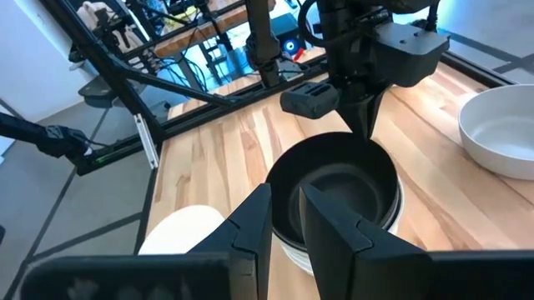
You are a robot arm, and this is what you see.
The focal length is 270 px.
How far must the jaws travel forward to reach the level of the black bowl @ column 336, row 162 in inches? Round it. 10
Before grasping the black bowl @ column 336, row 162, does the gripper need to go left? Reply YES or NO. NO
